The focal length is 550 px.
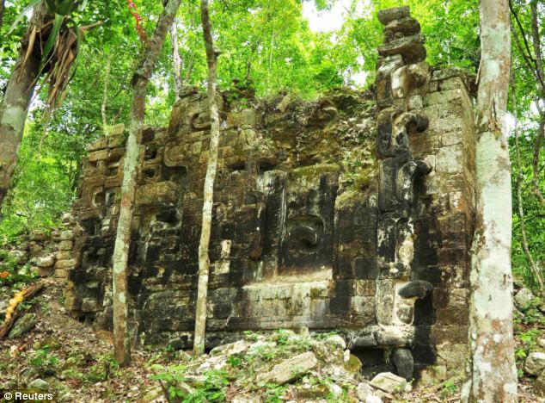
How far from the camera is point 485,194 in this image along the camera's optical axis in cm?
477

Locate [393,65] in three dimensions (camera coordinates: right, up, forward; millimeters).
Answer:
(1833, 2068, 8312)

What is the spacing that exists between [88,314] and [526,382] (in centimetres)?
776

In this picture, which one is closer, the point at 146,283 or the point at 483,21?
the point at 483,21

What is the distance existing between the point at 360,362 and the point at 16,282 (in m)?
7.67

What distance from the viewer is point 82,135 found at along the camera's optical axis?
1866 cm

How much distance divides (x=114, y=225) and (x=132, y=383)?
14.0 ft

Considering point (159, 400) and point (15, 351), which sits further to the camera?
point (15, 351)

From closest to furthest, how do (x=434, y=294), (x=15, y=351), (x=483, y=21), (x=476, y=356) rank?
(x=476, y=356)
(x=483, y=21)
(x=434, y=294)
(x=15, y=351)

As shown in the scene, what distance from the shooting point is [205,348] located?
27.9 feet

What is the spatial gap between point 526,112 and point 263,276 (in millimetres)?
8579

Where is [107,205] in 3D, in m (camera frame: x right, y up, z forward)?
(-3.40, -0.08, 11.31)

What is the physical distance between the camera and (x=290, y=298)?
809 centimetres

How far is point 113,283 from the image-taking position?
8008 mm

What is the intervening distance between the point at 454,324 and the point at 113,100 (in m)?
15.0

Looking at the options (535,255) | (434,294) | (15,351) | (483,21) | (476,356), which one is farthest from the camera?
(535,255)

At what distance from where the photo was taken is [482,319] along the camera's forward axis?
4441 mm

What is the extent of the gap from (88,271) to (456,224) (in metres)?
7.09

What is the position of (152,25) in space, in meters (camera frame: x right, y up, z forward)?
(-3.45, 5.05, 15.73)

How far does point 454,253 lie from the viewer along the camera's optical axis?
23.7 ft

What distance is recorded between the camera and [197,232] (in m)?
9.48

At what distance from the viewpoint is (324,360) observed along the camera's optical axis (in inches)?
239

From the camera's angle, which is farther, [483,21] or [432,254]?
[432,254]
